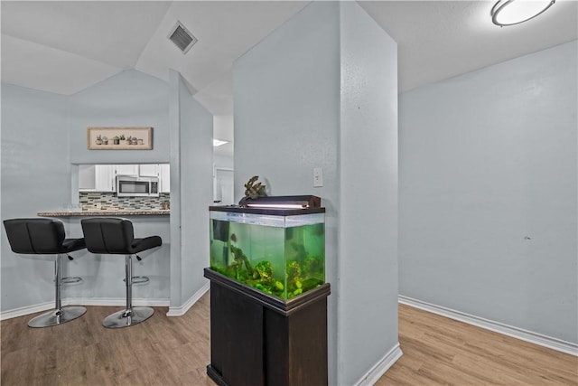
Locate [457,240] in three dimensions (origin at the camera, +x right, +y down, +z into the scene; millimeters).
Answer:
(1656, 462, 2549)

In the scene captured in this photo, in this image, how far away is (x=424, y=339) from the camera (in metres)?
2.17

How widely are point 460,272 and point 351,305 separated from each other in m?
1.61

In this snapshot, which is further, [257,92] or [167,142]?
[167,142]

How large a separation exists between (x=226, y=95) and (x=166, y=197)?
2.07 m

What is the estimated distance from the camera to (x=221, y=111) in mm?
3691

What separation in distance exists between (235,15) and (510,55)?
229 cm

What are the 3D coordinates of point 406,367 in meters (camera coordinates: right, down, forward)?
(0.83, 1.23, 1.83)

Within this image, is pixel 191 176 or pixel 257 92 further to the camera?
pixel 191 176

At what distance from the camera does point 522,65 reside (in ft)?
7.20

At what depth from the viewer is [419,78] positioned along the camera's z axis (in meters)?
2.61

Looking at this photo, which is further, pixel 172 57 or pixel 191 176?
pixel 191 176

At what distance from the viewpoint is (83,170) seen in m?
3.48

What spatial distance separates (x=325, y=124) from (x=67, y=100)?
10.7 feet

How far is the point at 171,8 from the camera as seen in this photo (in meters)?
1.92

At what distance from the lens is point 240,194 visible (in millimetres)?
2227

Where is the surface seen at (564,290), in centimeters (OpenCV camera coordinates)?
(215, 76, 202)

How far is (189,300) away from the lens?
296 cm

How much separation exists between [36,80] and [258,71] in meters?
2.60

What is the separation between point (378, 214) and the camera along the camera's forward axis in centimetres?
178

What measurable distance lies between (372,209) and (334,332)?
31.1 inches

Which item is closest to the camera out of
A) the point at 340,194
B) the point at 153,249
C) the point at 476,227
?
the point at 340,194

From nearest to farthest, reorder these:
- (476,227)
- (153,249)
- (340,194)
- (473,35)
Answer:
(340,194) → (473,35) → (476,227) → (153,249)
